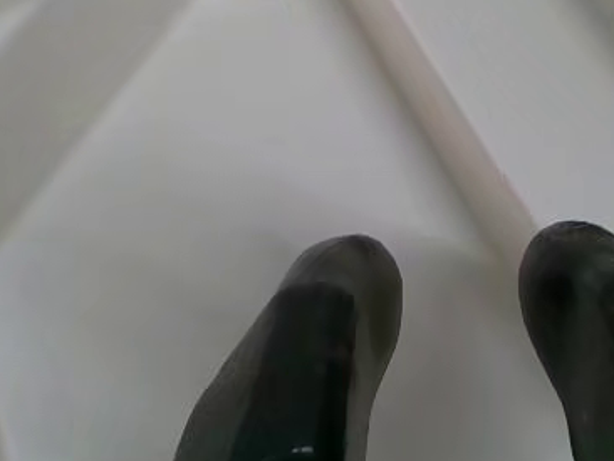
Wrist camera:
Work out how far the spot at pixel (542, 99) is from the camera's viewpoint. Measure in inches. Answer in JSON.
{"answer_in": 5.1}
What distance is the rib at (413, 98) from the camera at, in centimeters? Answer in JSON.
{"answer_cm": 13.4}
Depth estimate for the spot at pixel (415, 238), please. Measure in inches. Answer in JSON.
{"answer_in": 4.9}
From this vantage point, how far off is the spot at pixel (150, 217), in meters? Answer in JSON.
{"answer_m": 0.137}
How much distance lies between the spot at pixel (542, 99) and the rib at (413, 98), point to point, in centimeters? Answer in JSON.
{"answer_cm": 2.6}
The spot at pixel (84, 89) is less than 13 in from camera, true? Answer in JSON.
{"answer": true}
